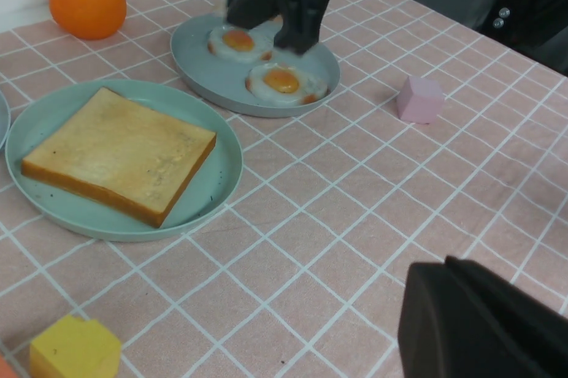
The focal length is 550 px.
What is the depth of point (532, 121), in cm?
64.9
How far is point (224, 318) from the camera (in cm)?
36.7
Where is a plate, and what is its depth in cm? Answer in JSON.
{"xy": [78, 214], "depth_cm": 40.5}
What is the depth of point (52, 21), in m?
0.610
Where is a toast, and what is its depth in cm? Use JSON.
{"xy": [122, 156], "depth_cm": 43.8}
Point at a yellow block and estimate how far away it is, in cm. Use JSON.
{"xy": [75, 349], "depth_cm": 30.0}
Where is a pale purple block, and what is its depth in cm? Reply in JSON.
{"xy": [419, 100], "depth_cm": 57.1}
